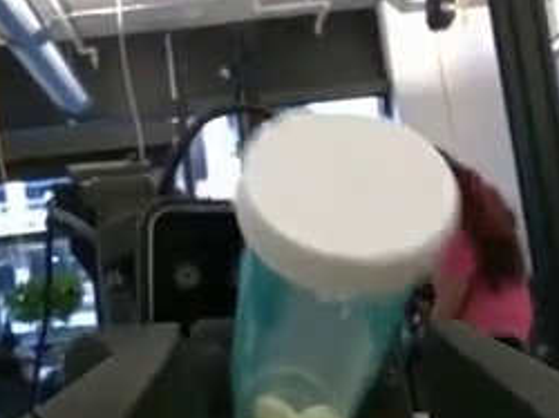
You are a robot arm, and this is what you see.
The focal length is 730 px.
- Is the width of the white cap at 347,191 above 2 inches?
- No.
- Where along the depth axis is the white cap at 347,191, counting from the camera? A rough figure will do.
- Somewhere near 8 centimeters.
